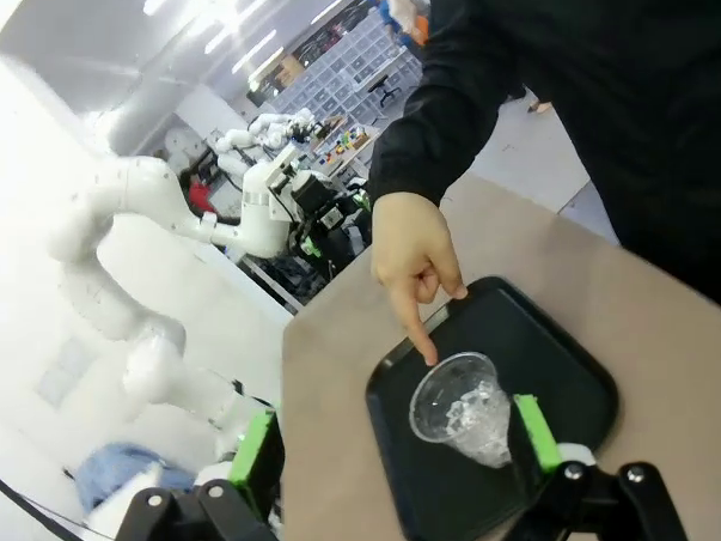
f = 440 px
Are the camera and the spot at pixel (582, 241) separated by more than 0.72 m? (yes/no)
no
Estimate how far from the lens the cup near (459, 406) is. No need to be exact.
~0.37 m
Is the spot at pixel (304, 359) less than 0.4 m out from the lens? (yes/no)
no
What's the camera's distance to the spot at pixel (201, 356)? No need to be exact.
~2.00 m
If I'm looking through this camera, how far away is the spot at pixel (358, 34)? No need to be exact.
~5.09 m
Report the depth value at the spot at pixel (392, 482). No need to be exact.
~0.47 m
